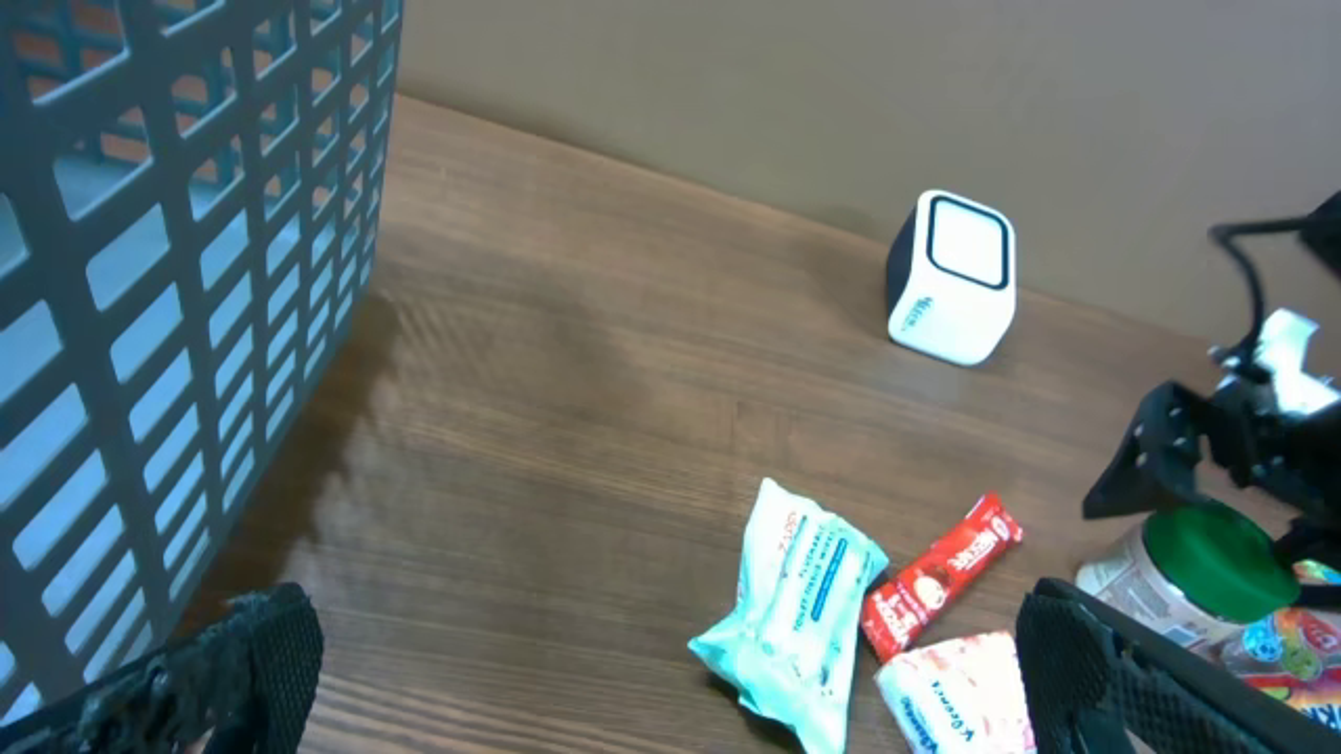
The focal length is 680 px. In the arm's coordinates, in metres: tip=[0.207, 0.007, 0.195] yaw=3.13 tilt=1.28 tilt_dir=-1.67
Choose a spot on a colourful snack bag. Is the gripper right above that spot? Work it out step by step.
Colourful snack bag: pixel (906, 604)
Going straight down, the gripper lands: below the picture
Error right in the picture ≈ 0.188 m
Error up in the picture ≈ 0.132 m
Picture right, in the arm's axes = (cos(yaw), sin(yaw)) = (cos(3.13), sin(3.13)) = (-1.000, 0.012)
Picture up, in the arm's axes = (-sin(yaw), cos(yaw)) = (-0.012, -1.000)
Move = error right * picture right + error up * picture up = 0.188 * (-1.000, 0.012) + 0.132 * (-0.012, -1.000) = (-0.190, -0.130) m
New position = tip + move = (0.207, 0.007) + (-0.190, -0.130) = (0.017, -0.123) m
Length of the move = sqrt((-0.190)^2 + (-0.130)^2) = 0.230 m
Lined up (within 0.02 m)? 0.230 >= 0.02, so no
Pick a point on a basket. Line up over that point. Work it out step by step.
Basket: pixel (189, 367)
Going straight down, the gripper lands: below the picture
Error right in the picture ≈ -0.118 m
Error up in the picture ≈ 0.091 m
Picture right, in the arm's axes = (cos(yaw), sin(yaw)) = (cos(3.13), sin(3.13)) = (-1.000, 0.012)
Picture up, in the arm's axes = (-sin(yaw), cos(yaw)) = (-0.012, -1.000)
Move = error right * picture right + error up * picture up = -0.118 * (-1.000, 0.012) + 0.091 * (-0.012, -1.000) = (0.117, -0.092) m
New position = tip + move = (0.207, 0.007) + (0.117, -0.092) = (0.324, -0.085) m
Length of the move = sqrt(0.117^2 + (-0.092)^2) = 0.149 m
Lined up to begin with (within 0.02 m)? 0.149 >= 0.02, so no
